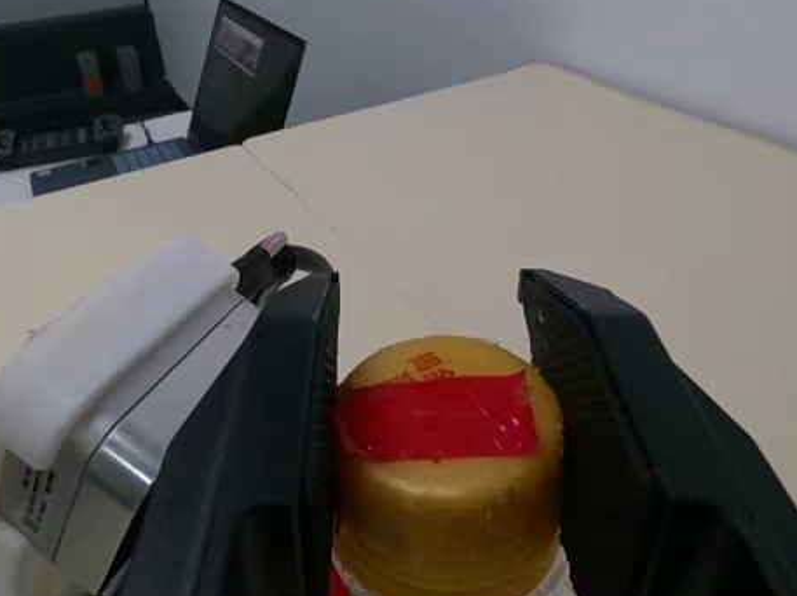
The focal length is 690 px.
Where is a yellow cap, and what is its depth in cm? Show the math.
Position in the image: (450, 539)
Edge pixels: (341, 473), (561, 483)
Apparent span = sqrt((561 - 341)**2 + (483 - 473)**2) = 220 px
Actual span ~ 2.4 cm
Distance = focal length * actual span / apparent span = 690 * 2.4 / 220 = 7.5 cm
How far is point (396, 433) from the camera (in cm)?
7.7
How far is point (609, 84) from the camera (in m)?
0.777
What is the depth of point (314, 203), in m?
0.571
